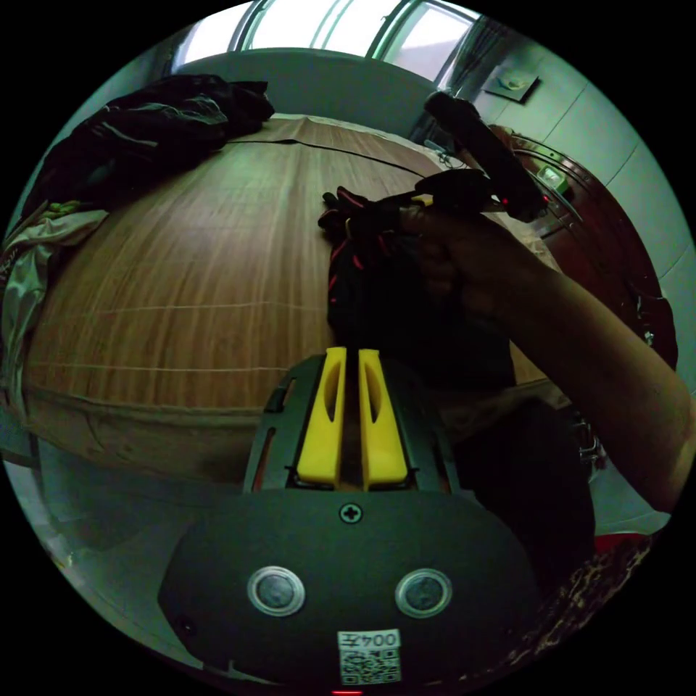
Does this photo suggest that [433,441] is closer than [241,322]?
Yes

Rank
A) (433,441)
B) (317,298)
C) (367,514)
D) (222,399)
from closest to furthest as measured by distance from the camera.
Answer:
(367,514)
(433,441)
(222,399)
(317,298)

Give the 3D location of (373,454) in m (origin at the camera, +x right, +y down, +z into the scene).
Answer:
(0.009, 0.036, 0.068)

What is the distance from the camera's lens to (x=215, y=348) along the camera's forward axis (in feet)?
0.605

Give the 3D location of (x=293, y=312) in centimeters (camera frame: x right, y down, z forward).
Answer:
(-6.4, -4.7, 22.7)

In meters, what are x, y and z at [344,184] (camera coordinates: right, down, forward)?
(-0.012, -0.420, 0.403)

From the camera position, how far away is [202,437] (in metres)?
0.154

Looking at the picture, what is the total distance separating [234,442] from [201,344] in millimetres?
105

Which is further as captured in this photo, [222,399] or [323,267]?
[323,267]

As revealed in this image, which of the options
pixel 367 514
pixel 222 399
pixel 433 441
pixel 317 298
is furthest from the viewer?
pixel 317 298

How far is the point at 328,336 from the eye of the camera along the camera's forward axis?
9.00 inches

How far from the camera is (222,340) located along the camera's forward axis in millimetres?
189

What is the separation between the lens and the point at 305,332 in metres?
0.222

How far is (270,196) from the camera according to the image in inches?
12.05

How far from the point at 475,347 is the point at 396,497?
0.273m

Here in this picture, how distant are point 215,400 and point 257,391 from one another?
0.043m

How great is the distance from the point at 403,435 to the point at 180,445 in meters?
0.204

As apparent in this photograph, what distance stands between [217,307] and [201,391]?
9.7 cm

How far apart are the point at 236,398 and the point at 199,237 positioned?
0.844ft

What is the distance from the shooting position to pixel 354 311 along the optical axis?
0.750 ft

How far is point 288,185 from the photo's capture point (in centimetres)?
33.7

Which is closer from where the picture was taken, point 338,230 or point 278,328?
point 278,328

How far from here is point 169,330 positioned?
0.566ft
